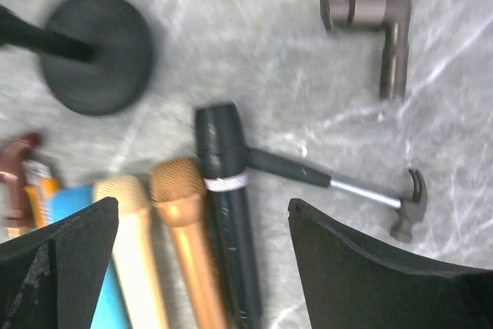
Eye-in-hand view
Q: Which one, the hammer near (264, 161) or the gold microphone near (178, 190), is not the leftmost of the two?
(A) the gold microphone
(B) the hammer
A: (B)
Q: Pick the item nearer the photo's left edge: the gold microphone near (178, 190) or the hammer near (264, 161)?
(A) the gold microphone
(B) the hammer
A: (A)
